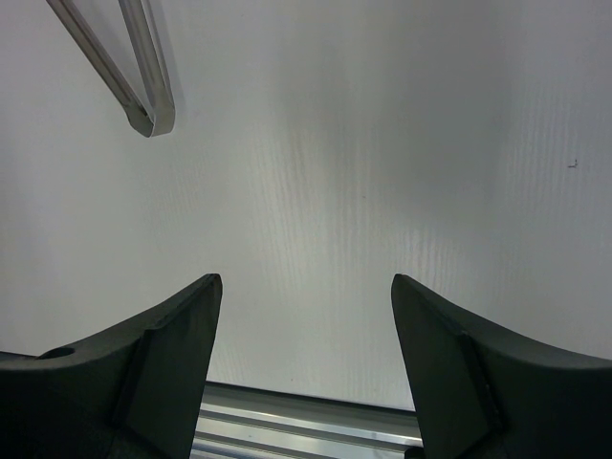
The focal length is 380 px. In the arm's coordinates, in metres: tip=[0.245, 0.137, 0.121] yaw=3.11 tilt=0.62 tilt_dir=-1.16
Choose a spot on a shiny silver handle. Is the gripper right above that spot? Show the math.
Shiny silver handle: at (156, 123)
Where the gripper would land: (356, 213)
Offset right in the image ≈ -0.133 m
Offset up in the image ≈ 0.059 m
Image right, in the arm's axes = (cos(yaw), sin(yaw)) = (cos(3.11), sin(3.11)) = (-1.000, 0.032)
Image up, in the arm's axes = (-sin(yaw), cos(yaw)) = (-0.032, -1.000)
Move = offset right × image right + offset up × image up = -0.133 × (-1.000, 0.032) + 0.059 × (-0.032, -1.000) = (0.131, -0.063) m
Goal = tip + move = (0.245, 0.137) + (0.131, -0.063) = (0.376, 0.074) m
Length of the move = √(0.131² + (-0.063)²) = 0.145 m
Lined up (within 0.02 m)? 0.145 ≥ 0.02, so no
